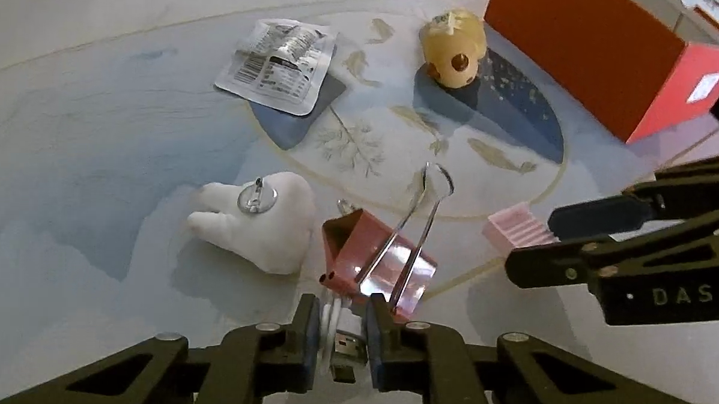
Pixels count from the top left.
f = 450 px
<question>Roughly where is the yellow plush toy relative to the camera, in cm? Use x right, y down, z forward for the axes and give x, y, z.</question>
<answer>(8.3, -11.8, 31.1)</answer>
<question>quick one: x, y, z of the white plush keychain from the camera in cm? axes x right, y down, z forward.</question>
<answer>(-3.5, 1.1, 20.0)</answer>
